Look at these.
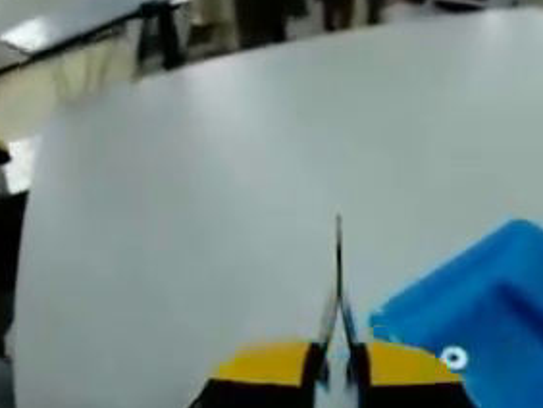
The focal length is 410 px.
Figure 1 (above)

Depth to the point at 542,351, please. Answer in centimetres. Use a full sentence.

The distance from the camera to the point at 542,351 comes out to 19.7 cm.

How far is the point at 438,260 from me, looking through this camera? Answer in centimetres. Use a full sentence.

Seen from the camera, the point at 438,260 lies at a depth of 27.5 cm.

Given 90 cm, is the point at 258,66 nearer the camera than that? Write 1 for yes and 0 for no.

1

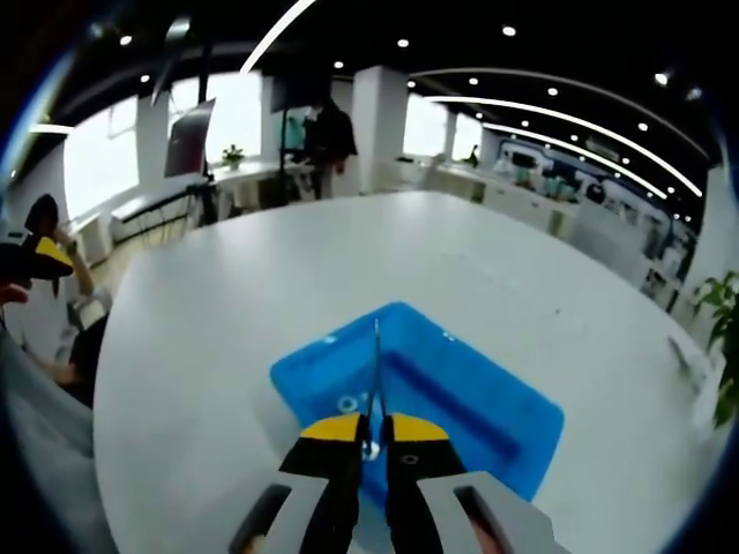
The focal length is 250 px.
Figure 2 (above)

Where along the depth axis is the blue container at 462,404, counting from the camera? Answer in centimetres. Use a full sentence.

The z-distance from the camera to the blue container at 462,404 is 17.6 cm.

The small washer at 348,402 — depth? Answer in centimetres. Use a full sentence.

The small washer at 348,402 appears at a camera distance of 17.9 cm.

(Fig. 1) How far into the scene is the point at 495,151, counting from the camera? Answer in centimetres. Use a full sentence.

The distance from the camera to the point at 495,151 is 36.5 cm.

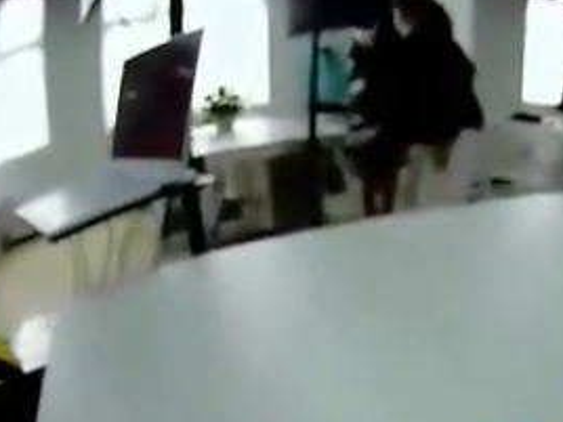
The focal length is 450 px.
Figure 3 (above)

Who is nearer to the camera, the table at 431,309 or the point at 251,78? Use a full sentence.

Between the table at 431,309 and the point at 251,78, the one more in the foreground is the table at 431,309.

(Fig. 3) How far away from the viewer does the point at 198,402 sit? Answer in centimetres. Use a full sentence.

The distance from the camera to the point at 198,402 comes out to 36.0 cm.

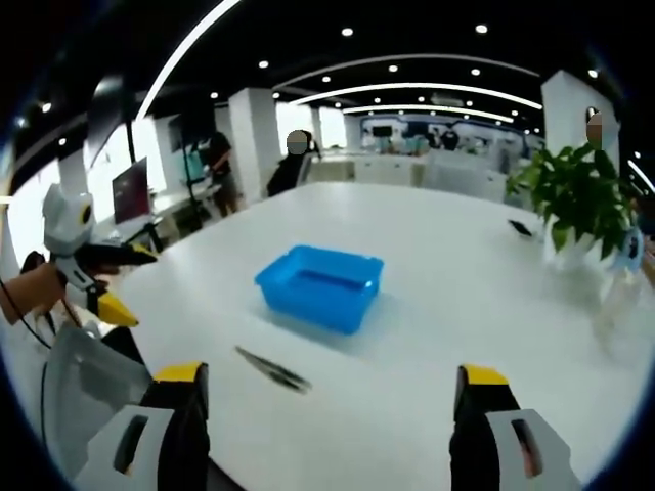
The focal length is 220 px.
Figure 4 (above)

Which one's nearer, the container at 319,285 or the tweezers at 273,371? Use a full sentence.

Comparing the container at 319,285 and the tweezers at 273,371, the smaller distance from the camera belongs to the tweezers.

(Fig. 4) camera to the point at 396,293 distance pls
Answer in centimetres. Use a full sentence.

The picture puts the point at 396,293 at a depth of 34.6 cm.

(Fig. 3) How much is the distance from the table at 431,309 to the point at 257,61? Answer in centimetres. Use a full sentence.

The actual distance between the table at 431,309 and the point at 257,61 is close to 404.4 cm.

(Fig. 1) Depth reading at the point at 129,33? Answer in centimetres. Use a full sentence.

Looking through the camera, the point at 129,33 is about 212.4 cm away.

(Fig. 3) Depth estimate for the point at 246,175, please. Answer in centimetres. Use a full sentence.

Measured from the camera, the point at 246,175 is 306.1 cm away.

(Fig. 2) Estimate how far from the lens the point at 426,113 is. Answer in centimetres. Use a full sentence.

The picture puts the point at 426,113 at a depth of 382.0 cm.

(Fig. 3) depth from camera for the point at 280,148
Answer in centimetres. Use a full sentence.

The picture puts the point at 280,148 at a depth of 208.3 cm.

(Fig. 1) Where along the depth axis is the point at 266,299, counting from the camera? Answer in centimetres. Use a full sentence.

The point at 266,299 lies at roughly 27.1 cm from the camera.

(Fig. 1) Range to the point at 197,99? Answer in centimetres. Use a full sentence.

Seen from the camera, the point at 197,99 lies at a depth of 54.0 cm.

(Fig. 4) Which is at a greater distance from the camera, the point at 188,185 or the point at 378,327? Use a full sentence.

Of the point at 188,185 and the point at 378,327, the one sitting further away is the point at 188,185.

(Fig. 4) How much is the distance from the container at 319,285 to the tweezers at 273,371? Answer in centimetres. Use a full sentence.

Between the container at 319,285 and the tweezers at 273,371, the distance is 17.5 cm.

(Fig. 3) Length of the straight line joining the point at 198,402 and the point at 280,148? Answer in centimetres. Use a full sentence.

The actual distance between the point at 198,402 and the point at 280,148 is close to 178.2 cm.

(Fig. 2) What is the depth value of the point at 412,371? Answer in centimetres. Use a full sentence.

From the look of it, the point at 412,371 is 20.6 cm from the camera.

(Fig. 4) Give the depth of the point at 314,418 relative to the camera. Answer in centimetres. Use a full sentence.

The depth at the point at 314,418 is 18.1 cm.

